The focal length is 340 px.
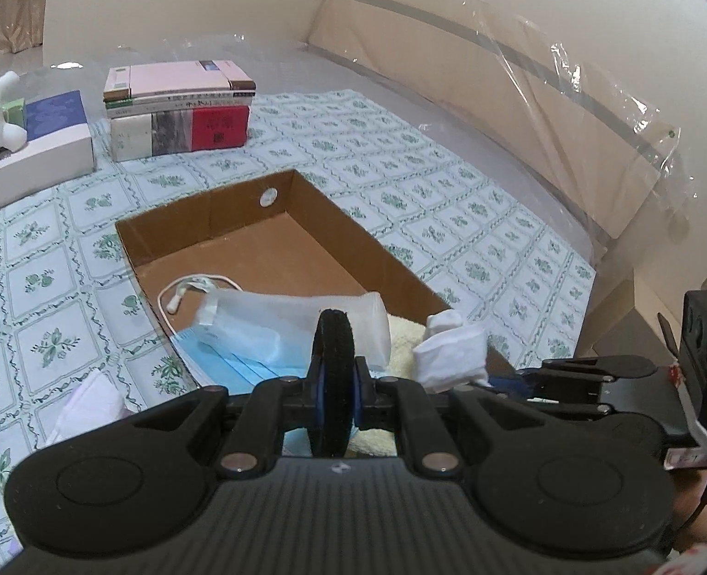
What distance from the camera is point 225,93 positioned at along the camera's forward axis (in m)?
0.423

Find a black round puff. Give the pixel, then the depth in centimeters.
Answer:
(333, 357), 12.7 centimeters

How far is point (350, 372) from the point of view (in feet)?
0.400

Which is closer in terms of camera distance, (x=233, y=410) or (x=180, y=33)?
(x=233, y=410)

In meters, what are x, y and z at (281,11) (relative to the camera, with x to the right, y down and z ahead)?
(-0.301, -1.203, 1.122)

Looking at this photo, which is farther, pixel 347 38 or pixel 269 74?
pixel 347 38

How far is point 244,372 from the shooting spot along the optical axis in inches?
9.38

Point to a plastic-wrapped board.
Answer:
(511, 103)

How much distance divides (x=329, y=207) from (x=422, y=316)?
0.486 ft

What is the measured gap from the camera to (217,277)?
31.6cm

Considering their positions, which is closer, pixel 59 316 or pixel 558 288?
pixel 59 316

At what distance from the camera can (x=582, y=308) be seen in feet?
1.754

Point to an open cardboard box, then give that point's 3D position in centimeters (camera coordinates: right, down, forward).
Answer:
[211, 210], at (-14.3, -7.8, 32.0)

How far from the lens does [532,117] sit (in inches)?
35.77

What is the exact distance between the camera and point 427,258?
0.454 m

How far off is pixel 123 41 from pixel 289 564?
55.01 inches

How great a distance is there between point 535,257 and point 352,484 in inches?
25.40

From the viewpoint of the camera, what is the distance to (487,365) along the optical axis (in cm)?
28.5

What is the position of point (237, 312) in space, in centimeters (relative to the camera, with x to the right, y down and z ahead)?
(-8.6, 1.9, 24.4)

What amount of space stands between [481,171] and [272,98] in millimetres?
525

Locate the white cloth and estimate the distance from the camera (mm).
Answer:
(451, 352), 187 mm
